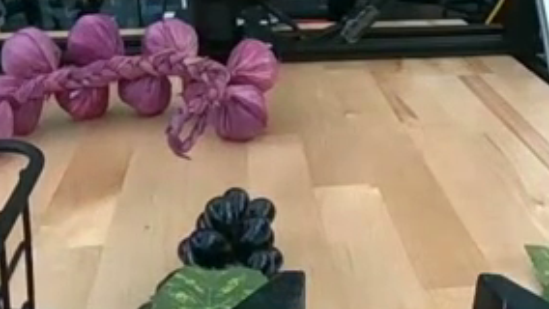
Query: Can you tell how far the spot at pixel x=84, y=151 is from the camera?
Result: 58.3 centimeters
Query: I need to know which of the spot at pixel x=399, y=213 and the spot at pixel x=536, y=80 is farther from the camera.
Result: The spot at pixel x=536, y=80
Query: Check if the spot at pixel x=20, y=55 is closer to camera than the spot at pixel x=414, y=72.
Result: Yes
